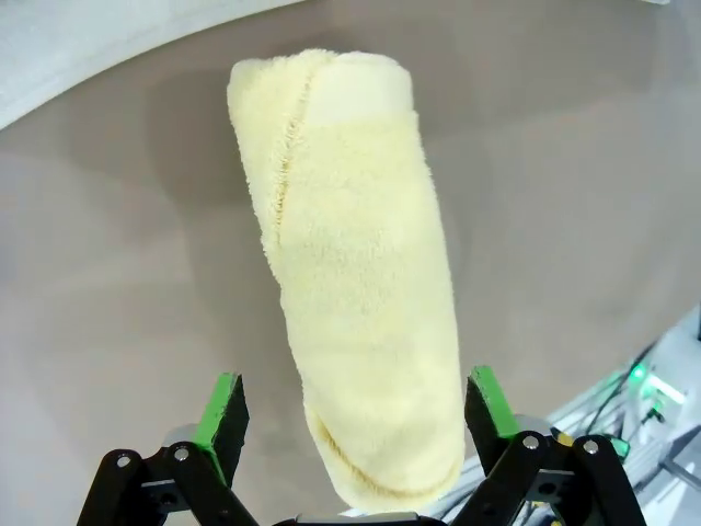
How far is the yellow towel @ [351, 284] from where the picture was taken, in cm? 14.6 cm
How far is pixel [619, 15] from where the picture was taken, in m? 0.227 m
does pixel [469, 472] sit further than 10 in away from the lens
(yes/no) yes
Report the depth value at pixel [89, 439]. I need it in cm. 19.5 cm
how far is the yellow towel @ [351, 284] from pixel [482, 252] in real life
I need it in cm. 11.8 cm
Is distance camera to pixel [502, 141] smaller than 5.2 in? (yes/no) no
